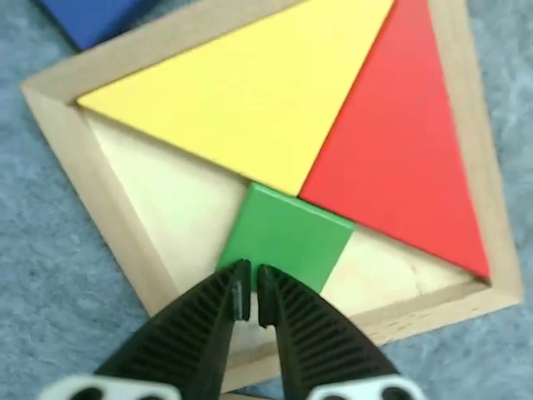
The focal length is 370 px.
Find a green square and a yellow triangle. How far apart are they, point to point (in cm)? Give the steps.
Green square: at (287, 237), depth ≈ 11.8 cm
Yellow triangle: at (251, 92), depth ≈ 10.4 cm
Difference in the image plane ≈ 4.3 cm
Depth difference = 11.8 − 10.4 = 1.4 cm
Distance = √(difference in the image plane² + depth difference²) = √(4.3² + 1.4²) = 4.5 cm
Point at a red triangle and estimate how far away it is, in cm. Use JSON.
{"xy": [400, 159], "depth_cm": 11.0}
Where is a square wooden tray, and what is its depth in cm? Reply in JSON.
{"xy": [94, 186], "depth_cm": 11.3}
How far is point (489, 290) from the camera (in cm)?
12.5
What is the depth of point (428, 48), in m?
0.101
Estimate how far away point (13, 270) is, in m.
0.131
